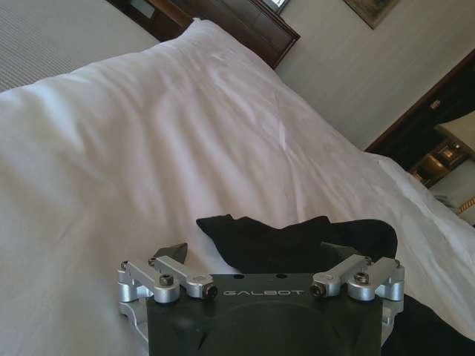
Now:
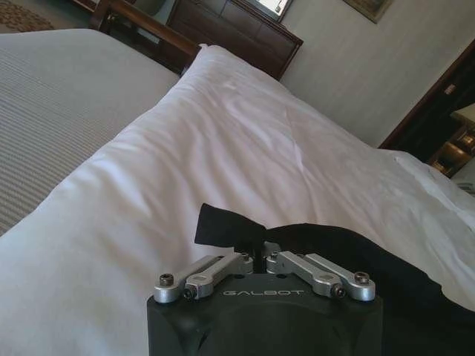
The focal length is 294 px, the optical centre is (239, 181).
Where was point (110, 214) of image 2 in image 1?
[25, 139]
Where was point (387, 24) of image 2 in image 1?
[384, 31]
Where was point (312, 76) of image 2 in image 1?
[305, 73]
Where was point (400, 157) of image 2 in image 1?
[383, 161]
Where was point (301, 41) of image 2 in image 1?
[298, 36]
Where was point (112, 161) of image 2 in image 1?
[51, 88]
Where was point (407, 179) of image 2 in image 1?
[389, 181]
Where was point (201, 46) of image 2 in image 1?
[194, 19]
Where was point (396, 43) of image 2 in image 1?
[391, 51]
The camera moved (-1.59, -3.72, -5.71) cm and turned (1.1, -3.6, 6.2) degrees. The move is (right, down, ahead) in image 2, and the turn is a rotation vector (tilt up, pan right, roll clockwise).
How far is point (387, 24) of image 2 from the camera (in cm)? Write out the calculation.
In image 1: (384, 31)
Lens distortion: small
Corrected for the turn = (384, 31) rotated by (-1.1, 3.6, -6.2) degrees = (389, 17)
Disparity in y = 17 − 24 = -7 px, too small to triangulate
Estimated depth ≈ 296.8 cm
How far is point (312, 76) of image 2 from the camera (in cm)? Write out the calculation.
In image 1: (305, 73)
Lens distortion: small
Corrected for the turn = (305, 73) rotated by (-1.1, 3.6, -6.2) degrees = (312, 70)
Disparity in y = 70 − 76 = -6 px, too small to triangulate
Estimated depth ≈ 323.2 cm
